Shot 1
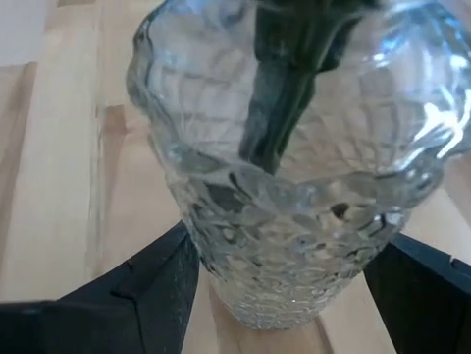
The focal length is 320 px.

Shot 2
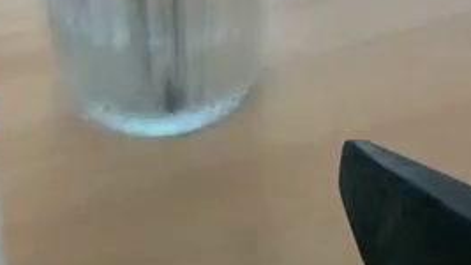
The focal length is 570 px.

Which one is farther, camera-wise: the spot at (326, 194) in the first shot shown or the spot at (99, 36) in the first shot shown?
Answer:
The spot at (99, 36) in the first shot shown.
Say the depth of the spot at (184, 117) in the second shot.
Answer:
15.9 cm.
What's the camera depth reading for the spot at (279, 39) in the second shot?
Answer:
19.3 cm.
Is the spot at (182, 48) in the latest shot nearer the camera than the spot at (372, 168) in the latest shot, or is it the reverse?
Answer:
The spot at (372, 168) in the latest shot.
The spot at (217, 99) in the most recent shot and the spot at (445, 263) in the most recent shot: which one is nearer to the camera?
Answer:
The spot at (445, 263) in the most recent shot.
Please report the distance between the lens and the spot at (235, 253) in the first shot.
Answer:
7.3 cm.
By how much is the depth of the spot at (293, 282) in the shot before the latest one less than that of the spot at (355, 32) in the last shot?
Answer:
11.6 cm.
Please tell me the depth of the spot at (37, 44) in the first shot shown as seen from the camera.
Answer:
20.6 cm.
